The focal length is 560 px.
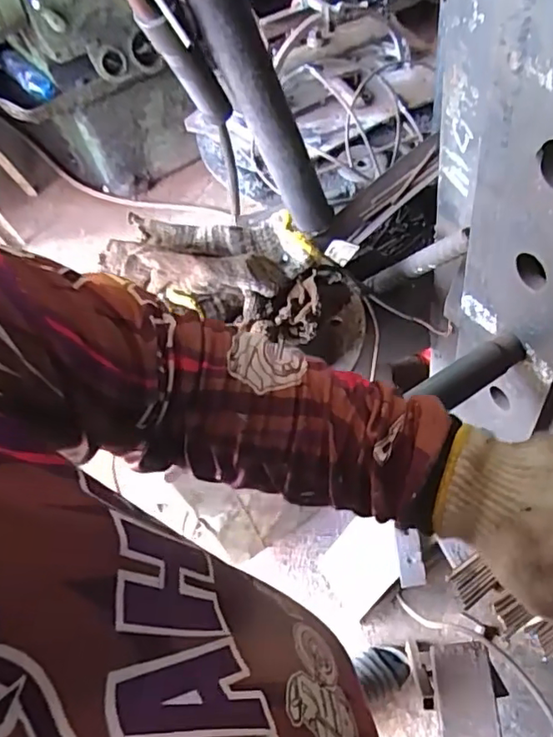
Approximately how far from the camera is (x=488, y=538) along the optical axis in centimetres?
28.9

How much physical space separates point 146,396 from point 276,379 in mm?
70

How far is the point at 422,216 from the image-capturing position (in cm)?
79.3

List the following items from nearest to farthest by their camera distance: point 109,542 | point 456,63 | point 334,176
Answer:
point 109,542 < point 456,63 < point 334,176

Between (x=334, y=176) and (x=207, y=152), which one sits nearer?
(x=334, y=176)

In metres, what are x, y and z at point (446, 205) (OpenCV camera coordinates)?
(0.197, -0.174, 0.607)

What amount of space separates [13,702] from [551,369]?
16.68 inches

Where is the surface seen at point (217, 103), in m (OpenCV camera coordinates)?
(-0.041, -0.253, 0.609)

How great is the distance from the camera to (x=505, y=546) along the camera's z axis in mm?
281

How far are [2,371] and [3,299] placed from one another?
0.03 metres

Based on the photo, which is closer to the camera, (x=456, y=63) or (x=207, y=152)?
(x=456, y=63)

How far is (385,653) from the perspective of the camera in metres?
1.13

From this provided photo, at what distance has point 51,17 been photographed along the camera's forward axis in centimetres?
177.6

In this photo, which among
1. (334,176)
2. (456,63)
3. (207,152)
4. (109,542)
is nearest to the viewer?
(109,542)

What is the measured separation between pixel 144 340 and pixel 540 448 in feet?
0.74

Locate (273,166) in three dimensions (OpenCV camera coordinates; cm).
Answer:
(1.4, -21.5, 66.0)

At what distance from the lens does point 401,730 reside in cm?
105.3

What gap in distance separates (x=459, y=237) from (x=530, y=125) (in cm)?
14.2

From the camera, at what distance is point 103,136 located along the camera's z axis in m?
2.10

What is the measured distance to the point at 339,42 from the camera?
37.40 inches

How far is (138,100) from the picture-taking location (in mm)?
2139

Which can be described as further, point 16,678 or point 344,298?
point 344,298

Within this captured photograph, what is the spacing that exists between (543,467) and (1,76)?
2.22 metres
